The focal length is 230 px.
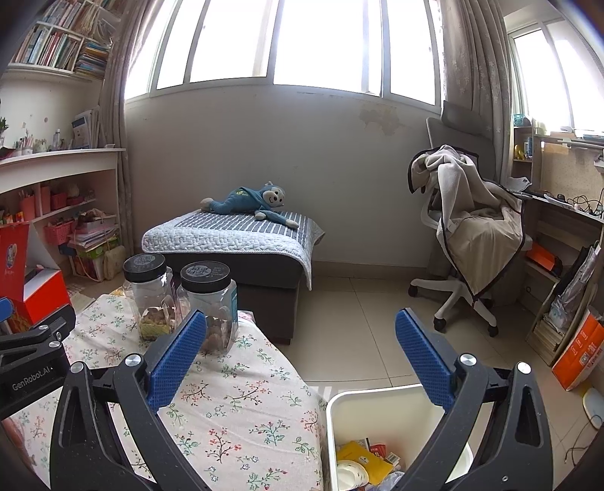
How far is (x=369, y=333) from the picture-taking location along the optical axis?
2.910 ft

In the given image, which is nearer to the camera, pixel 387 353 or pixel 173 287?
pixel 173 287

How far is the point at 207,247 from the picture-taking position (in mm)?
657

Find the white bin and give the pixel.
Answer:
(378, 399)

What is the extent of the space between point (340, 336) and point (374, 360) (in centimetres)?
17.6

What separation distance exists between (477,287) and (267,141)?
1.18 meters

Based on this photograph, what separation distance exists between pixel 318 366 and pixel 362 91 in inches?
53.29

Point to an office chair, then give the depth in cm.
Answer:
(460, 133), 99.4 cm

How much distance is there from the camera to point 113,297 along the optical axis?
47.7 centimetres

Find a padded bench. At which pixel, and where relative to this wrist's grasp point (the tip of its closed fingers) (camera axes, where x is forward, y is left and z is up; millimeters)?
(234, 242), offset (541, 201, 51)

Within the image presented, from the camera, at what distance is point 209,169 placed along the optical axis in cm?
115.8

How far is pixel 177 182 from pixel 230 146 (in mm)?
375

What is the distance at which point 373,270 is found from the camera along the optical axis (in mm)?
1362

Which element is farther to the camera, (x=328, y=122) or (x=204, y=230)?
(x=328, y=122)

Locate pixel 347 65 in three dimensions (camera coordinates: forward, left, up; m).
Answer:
(1.025, -0.262, 1.047)

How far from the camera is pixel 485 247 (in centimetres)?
66.3

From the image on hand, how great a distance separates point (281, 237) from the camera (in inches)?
27.91

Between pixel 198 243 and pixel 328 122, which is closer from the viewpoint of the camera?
pixel 198 243

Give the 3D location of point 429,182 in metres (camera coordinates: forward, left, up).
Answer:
(0.987, -0.620, 0.317)

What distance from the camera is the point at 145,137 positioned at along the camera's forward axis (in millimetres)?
1066
